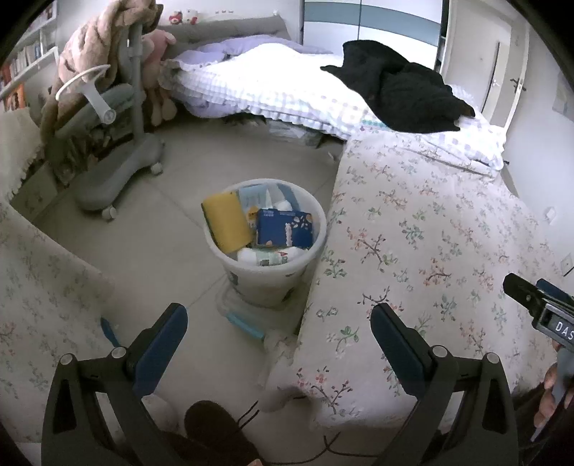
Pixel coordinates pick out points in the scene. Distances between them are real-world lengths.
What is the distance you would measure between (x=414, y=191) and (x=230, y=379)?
56.8cm

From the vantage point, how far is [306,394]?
18.9 cm

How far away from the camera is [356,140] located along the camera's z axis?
45.8 cm

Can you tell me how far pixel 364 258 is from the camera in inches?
10.80

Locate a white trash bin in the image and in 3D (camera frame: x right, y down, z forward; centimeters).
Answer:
(266, 283), at (-2.1, 6.0, 31.9)

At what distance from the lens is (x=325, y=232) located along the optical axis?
0.319 meters

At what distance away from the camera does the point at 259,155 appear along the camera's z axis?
3.230ft

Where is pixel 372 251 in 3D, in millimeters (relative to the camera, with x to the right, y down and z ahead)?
(123, 13, 280)

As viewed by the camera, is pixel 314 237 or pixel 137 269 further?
pixel 137 269

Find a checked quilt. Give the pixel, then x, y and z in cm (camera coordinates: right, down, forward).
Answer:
[287, 89], at (2.2, -54.3, 65.0)

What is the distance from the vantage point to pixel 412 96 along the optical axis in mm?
417

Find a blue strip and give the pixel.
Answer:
(245, 324)

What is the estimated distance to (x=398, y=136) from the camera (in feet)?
1.446

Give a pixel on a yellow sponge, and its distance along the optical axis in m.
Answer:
(226,220), 0.313 m

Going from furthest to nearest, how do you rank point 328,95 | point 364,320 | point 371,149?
point 328,95 → point 371,149 → point 364,320

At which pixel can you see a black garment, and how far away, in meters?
(402, 86), 0.444 meters

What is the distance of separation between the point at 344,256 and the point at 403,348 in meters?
0.213

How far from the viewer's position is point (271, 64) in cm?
69.9

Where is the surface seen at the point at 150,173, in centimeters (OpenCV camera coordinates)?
(-65.2, -34.2, 92.2)

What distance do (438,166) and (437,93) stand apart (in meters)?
0.216

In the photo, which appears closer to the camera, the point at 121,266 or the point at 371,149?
the point at 371,149

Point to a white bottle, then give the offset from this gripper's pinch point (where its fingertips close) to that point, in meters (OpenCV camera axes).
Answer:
(267,256), offset (-0.020, -0.014, 0.197)

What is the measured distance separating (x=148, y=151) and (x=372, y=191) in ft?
3.451
